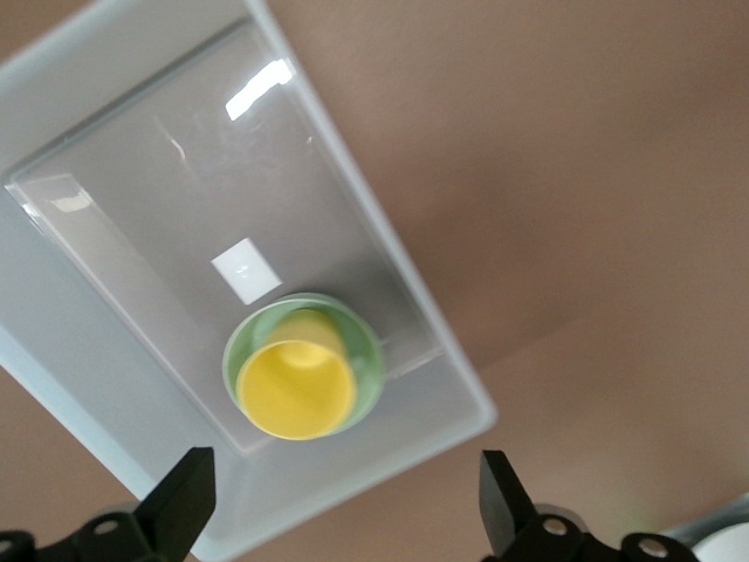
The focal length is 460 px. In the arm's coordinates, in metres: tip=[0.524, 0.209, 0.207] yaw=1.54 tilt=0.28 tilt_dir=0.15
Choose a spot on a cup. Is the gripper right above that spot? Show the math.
Cup: at (294, 389)
Spot straight below the gripper: (350, 268)
Gap right in the image ≈ -0.044 m
Gap up in the image ≈ -0.070 m
Image right, in the arm's axes = (cos(yaw), sin(yaw)) = (cos(1.54), sin(1.54)) = (0.031, 1.000)
Image up, in the arm's axes = (-sin(yaw), cos(yaw)) = (-1.000, 0.031)
Move = gap right * image right + gap up * image up = -0.044 * (0.031, 1.000) + (-0.070) * (-1.000, 0.031) = (0.069, -0.046) m
Goal = tip + move = (0.524, 0.209) + (0.069, -0.046) = (0.593, 0.163) m
Distance to move = sqrt(0.069^2 + (-0.046)^2) = 0.083 m
Lined up (within 0.02 m)? 0.083 >= 0.02, so no
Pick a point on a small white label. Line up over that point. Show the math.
Small white label: at (247, 271)
Spot straight below the gripper: (350, 268)
Gap right in the image ≈ -0.081 m
Gap up in the image ≈ 0.002 m
Image right, in the arm's axes = (cos(yaw), sin(yaw)) = (cos(1.54), sin(1.54)) = (0.031, 1.000)
Image up, in the arm's axes = (-sin(yaw), cos(yaw)) = (-1.000, 0.031)
Move = gap right * image right + gap up * image up = -0.081 * (0.031, 1.000) + 0.002 * (-1.000, 0.031) = (-0.005, -0.081) m
Goal = tip + move = (0.524, 0.209) + (-0.005, -0.081) = (0.519, 0.128) m
Distance to move = sqrt((-0.005)^2 + (-0.081)^2) = 0.081 m
Lined up to begin with (within 0.02 m)? 0.081 >= 0.02, so no
